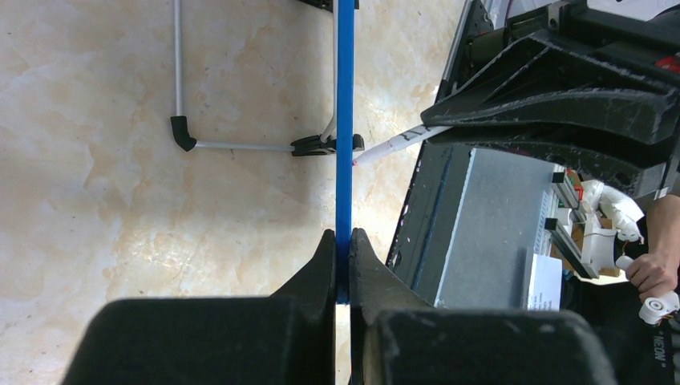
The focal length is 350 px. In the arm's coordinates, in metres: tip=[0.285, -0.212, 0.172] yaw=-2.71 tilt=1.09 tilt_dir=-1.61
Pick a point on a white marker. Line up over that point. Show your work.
White marker: pixel (421, 132)
Where the gripper would land: (209, 223)
Error right in the image ≈ 0.088 m
Error up in the image ≈ 0.062 m
Image right, in the arm's axes = (cos(yaw), sin(yaw)) = (cos(-2.71), sin(-2.71)) = (-0.908, -0.418)
Image up, in the arm's axes = (-sin(yaw), cos(yaw)) = (0.418, -0.908)
Move = error right × image right + error up × image up = 0.088 × (-0.908, -0.418) + 0.062 × (0.418, -0.908) = (-0.054, -0.093) m
Goal = tip + move = (0.285, -0.212) + (-0.054, -0.093) = (0.231, -0.305) m
Distance to move = √((-0.054)² + (-0.093)²) = 0.108 m
Already lined up (within 0.02 m)? 0.108 ≥ 0.02, so no
